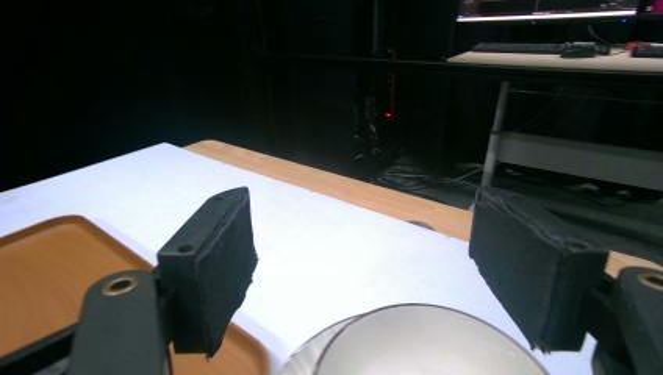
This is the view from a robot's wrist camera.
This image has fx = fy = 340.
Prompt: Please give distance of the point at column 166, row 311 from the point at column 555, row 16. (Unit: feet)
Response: 5.3 feet

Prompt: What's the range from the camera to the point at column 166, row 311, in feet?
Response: 0.2 feet

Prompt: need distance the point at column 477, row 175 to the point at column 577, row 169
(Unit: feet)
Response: 1.8 feet

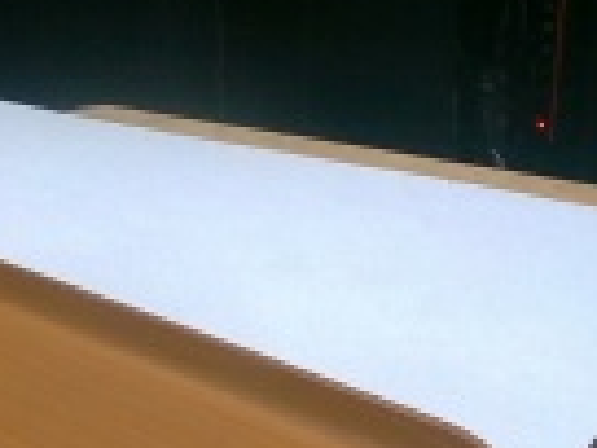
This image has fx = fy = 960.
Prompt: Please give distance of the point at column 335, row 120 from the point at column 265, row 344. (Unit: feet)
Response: 4.7 feet

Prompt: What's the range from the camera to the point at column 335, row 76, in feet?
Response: 5.6 feet

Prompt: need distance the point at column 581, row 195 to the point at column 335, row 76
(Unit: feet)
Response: 3.9 feet

